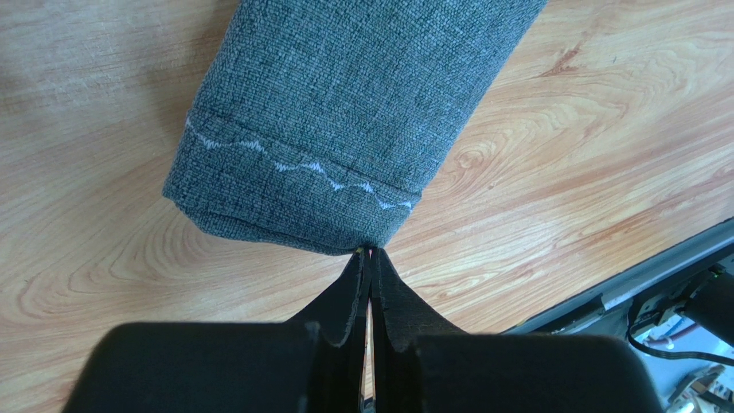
### What is the Euclidean distance from the gripper fingertips to the cloth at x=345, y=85 in centimetres? Roughly is fine.
7

